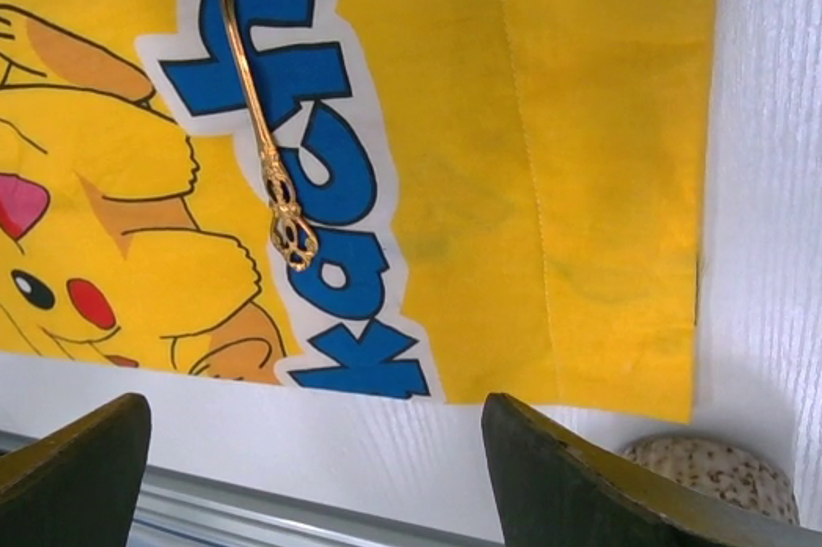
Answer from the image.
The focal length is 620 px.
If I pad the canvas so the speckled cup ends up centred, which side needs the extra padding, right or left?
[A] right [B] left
[A]
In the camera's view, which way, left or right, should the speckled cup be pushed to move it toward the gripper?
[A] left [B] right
[A]
